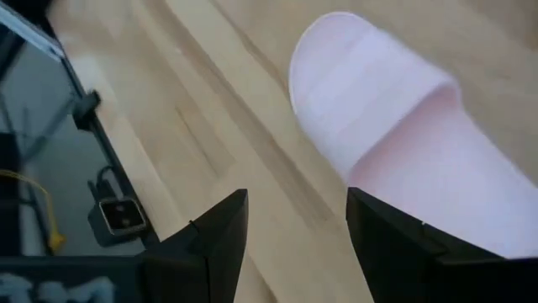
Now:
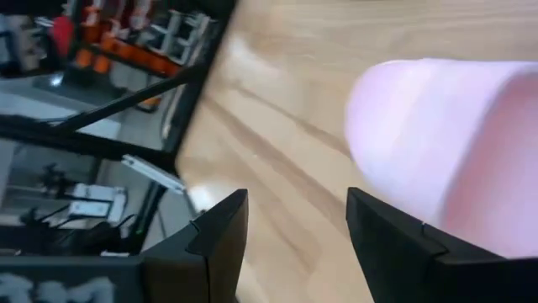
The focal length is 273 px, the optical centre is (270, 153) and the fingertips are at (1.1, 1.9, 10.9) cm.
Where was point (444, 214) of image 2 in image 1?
[363, 168]
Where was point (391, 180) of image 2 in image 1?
[327, 131]
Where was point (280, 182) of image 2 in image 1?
[202, 87]
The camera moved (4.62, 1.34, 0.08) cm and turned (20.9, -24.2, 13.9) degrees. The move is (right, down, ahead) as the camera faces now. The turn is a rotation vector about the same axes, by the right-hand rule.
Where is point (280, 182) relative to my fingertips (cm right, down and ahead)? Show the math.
Match in image 1: (202, 87)
Lens distortion: small
Corrected for the turn = (202, 87) rotated by (-20.9, 24.2, -13.9) degrees = (318, 192)
Disparity in x = 318 - 280 = 38 px
Pixels from centre = 318 - 270 = 48 px
Depth = (focal length · move right - pixels from centre · move ahead) / disparity = (273 · 4.62 - 48 · 0.08) / 38 = (1261.26 - 3.84) / 38 = 1257.42 / 38 = 33.1 cm
Right of the camera = (x - centre x) · depth / focal length = (280 - 270) · 33.1 / 273 = 1.2 cm
Down from the camera = (y - centre y) · depth / focal length = (182 - 153) · 33.1 / 273 = 3.5 cm
From the fingertips = (right, down, depth) - fingertips = (1.2, 3.5, 33.1) - (1.1, 1.9, 10.9) = (0.1, 1.6, 22.2) cm
Would the fingertips close on that exact spot? no
